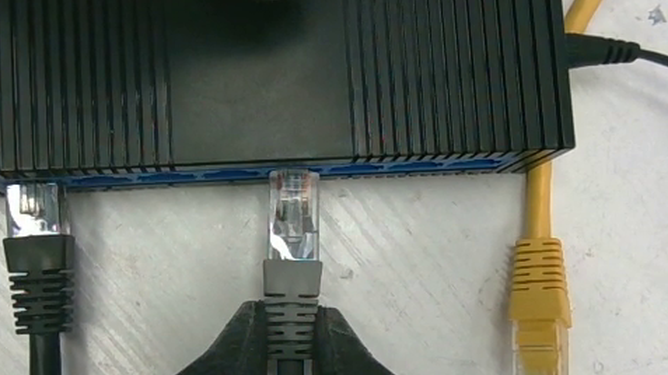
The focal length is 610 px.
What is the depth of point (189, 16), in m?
0.13
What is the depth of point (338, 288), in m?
0.15
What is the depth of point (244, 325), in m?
0.13
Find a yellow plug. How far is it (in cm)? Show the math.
Location: (539, 301)
Edge pixels: (513, 325), (569, 325)
Apparent size = 569 - 513 = 56 px
Actual size ≈ 1.3 cm
Depth = focal length × actual size / apparent size = 610 × 1.3 / 56 = 14.2 cm
